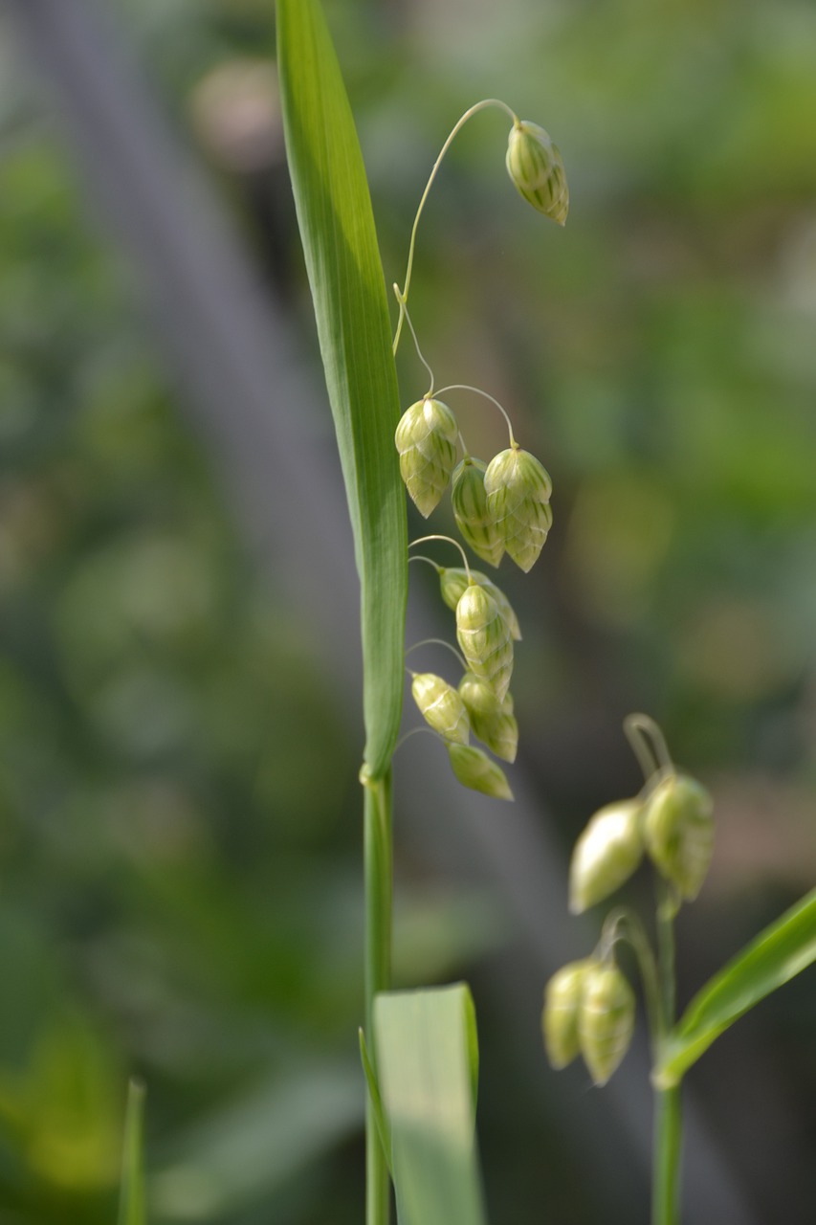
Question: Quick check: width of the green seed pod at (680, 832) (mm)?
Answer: 8 mm

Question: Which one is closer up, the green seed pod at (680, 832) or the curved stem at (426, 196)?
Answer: The curved stem

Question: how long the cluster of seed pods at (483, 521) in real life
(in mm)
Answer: 68 mm

